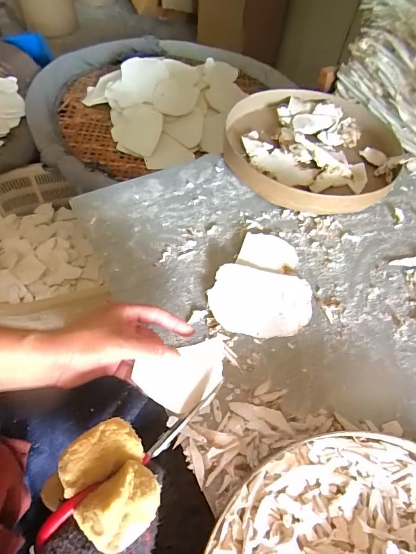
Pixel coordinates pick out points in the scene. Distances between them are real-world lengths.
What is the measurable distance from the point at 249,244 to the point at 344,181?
0.676 ft

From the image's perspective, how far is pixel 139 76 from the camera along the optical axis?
3.631 feet

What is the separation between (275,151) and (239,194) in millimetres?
108

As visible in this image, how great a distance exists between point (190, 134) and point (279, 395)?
820mm

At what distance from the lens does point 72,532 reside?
0.816 feet

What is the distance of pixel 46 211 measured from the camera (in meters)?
1.05

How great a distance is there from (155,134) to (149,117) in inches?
2.22

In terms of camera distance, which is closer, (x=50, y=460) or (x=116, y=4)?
(x=50, y=460)

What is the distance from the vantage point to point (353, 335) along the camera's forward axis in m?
0.45

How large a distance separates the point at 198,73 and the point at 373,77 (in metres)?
0.61

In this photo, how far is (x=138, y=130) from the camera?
102.7 centimetres

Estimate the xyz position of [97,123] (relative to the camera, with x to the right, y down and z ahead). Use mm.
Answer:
(-332, -461, 1079)

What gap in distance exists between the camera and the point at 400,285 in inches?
19.41

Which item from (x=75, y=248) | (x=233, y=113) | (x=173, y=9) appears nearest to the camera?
(x=233, y=113)

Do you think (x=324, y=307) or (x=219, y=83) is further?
(x=219, y=83)

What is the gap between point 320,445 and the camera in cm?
35.5

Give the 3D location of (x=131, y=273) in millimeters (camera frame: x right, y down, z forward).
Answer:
(-103, -5, 483)

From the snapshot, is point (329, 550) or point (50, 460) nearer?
point (329, 550)

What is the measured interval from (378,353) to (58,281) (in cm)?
78.5

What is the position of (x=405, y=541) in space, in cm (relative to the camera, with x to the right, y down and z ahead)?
(17.5, 23.5, 31.9)

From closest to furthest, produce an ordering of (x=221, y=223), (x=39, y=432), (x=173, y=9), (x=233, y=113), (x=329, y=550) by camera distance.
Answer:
(x=329, y=550)
(x=39, y=432)
(x=221, y=223)
(x=233, y=113)
(x=173, y=9)

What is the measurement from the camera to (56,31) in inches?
86.60

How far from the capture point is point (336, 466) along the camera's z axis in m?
0.35
